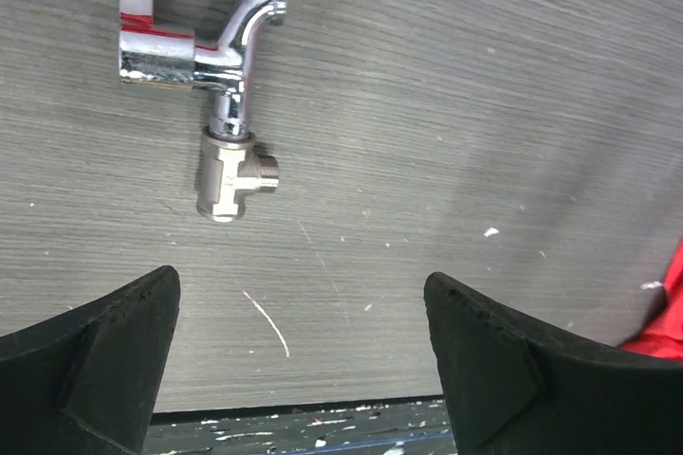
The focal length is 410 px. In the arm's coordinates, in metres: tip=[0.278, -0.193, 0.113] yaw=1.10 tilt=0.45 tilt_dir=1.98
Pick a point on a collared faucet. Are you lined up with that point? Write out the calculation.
Collared faucet: pixel (165, 59)
Spot straight below the gripper: (258, 193)
Offset right in the image ≈ -0.034 m
Offset up in the image ≈ 0.068 m
Image right, in the arm's axes = (cos(yaw), sin(yaw)) = (cos(1.10), sin(1.10)) = (0.454, 0.891)
Image up, in the arm's axes = (-sin(yaw), cos(yaw)) = (-0.891, 0.454)
Move = offset right · image right + offset up · image up = -0.034 · (0.454, 0.891) + 0.068 · (-0.891, 0.454) = (-0.076, 0.001) m
New position = tip + move = (0.278, -0.193) + (-0.076, 0.001) = (0.202, -0.192) m
Length of the move = √((-0.076)² + 0.001²) = 0.076 m
Lined up (within 0.02 m)? 0.076 ≥ 0.02, so no
